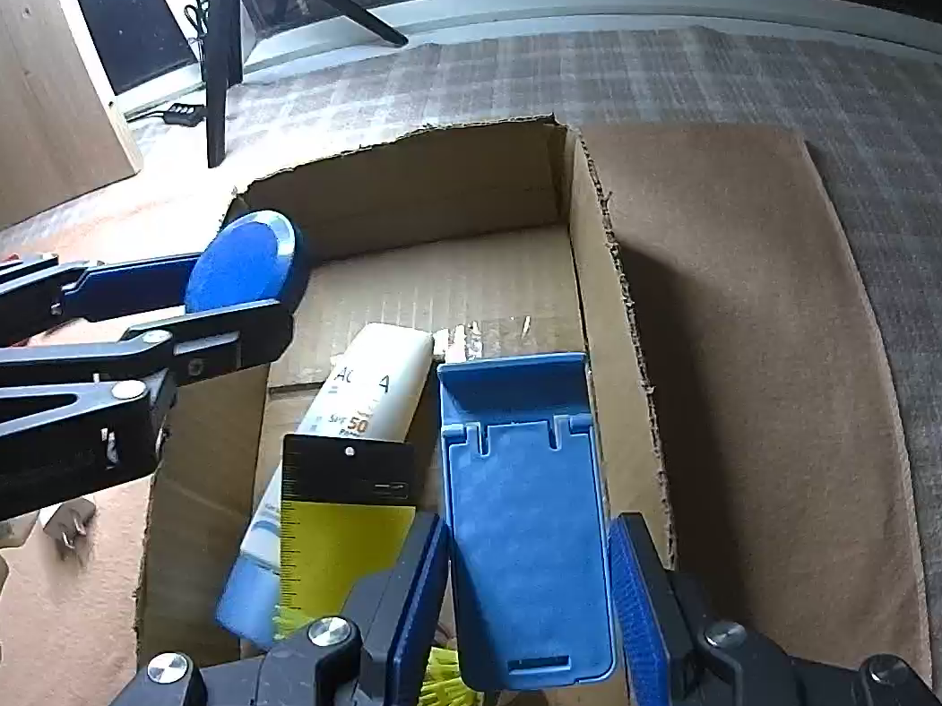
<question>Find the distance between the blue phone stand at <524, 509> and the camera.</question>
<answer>11.2 cm</answer>
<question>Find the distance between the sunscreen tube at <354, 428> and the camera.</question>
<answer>18.9 cm</answer>
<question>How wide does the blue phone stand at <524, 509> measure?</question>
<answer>3.2 cm</answer>
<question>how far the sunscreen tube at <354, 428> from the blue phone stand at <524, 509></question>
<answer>9.8 cm</answer>
